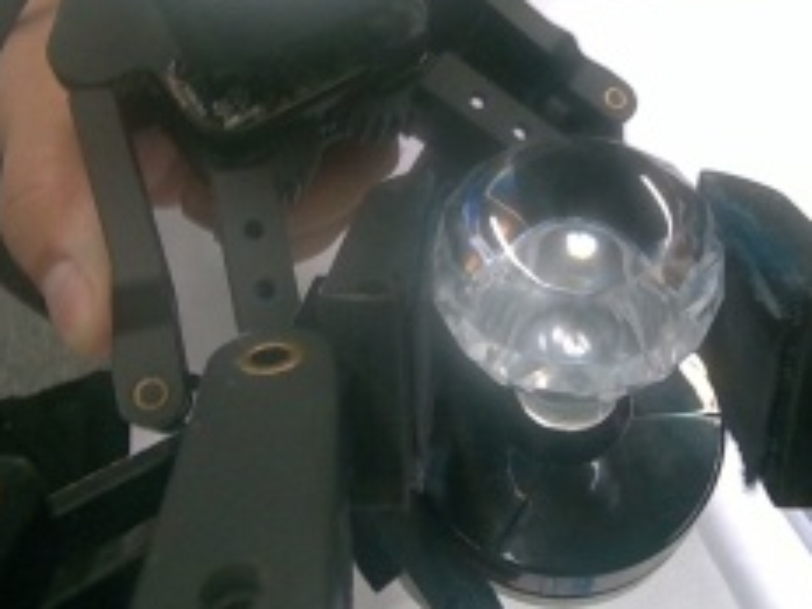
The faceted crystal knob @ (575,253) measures 3.4 cm across.
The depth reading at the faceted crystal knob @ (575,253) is 8.9 cm.
